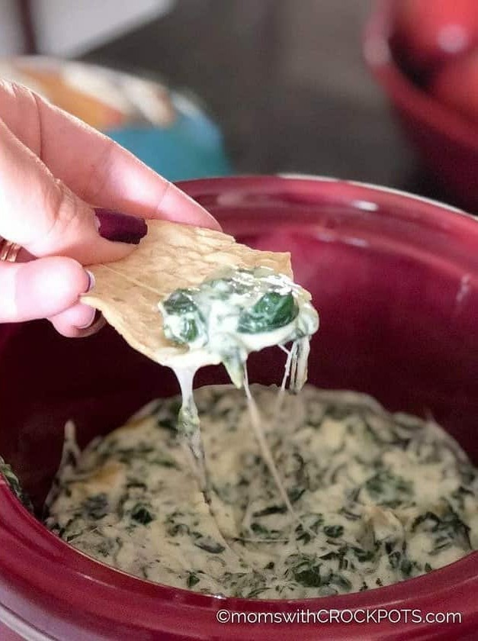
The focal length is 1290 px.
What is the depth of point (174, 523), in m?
0.378
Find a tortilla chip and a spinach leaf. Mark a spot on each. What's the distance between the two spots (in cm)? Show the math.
Tortilla chip: pixel (162, 278), depth ≈ 35.3 cm
Spinach leaf: pixel (268, 314), depth ≈ 33.5 cm
Gap in the image plane ≈ 3.0 cm
Depth gap = 35.3 − 33.5 = 1.8 cm
Total distance = √(gap in the image plane² + depth gap²) = √(3.0² + 1.8²) = 3.5 cm
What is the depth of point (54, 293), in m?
0.332
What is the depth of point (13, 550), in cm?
30.6
